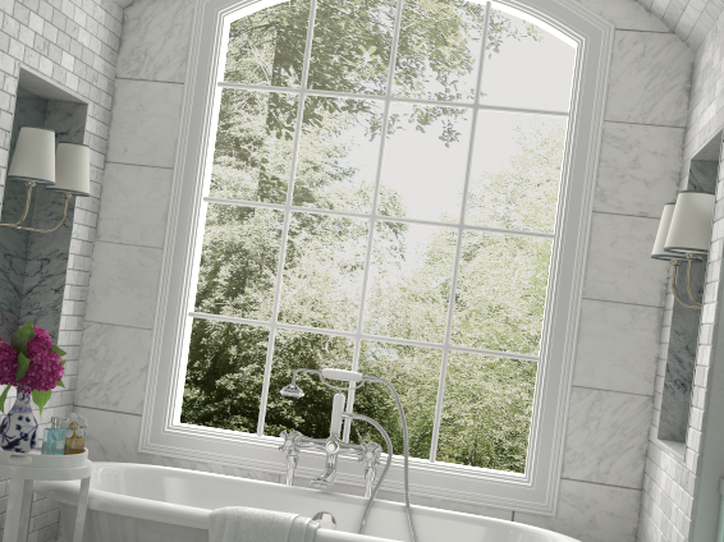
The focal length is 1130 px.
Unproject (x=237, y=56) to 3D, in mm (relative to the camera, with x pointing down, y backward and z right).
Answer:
(-1954, -10317, -1140)

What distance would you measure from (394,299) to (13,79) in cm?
619

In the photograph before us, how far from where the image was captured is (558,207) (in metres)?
4.82

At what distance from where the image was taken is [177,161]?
198 inches

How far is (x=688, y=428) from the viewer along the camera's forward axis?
3.76 meters

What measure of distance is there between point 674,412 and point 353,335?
4.45 ft

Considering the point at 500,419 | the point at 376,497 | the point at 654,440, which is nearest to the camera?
the point at 654,440

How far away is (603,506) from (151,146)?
2494 mm

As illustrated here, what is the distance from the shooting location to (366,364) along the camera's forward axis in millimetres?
10005

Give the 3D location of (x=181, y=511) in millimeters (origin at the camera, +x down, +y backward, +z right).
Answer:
(826, -3839, -620)

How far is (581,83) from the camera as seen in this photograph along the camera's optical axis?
4.83 m

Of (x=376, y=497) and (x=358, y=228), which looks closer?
(x=376, y=497)

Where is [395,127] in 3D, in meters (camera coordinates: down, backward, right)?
(-1.27, -10.09, 0.30)

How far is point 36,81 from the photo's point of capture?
4402 mm

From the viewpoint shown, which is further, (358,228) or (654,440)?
(358,228)

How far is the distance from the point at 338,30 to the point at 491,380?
3.40 metres

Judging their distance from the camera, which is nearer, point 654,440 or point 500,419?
point 654,440

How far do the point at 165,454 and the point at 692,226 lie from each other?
8.05ft

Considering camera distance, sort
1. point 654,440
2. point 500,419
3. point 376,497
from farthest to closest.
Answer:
point 500,419, point 376,497, point 654,440

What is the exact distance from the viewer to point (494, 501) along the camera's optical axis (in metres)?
4.78

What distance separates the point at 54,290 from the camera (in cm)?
479

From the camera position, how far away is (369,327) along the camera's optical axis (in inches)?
395

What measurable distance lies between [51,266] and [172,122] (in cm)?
85
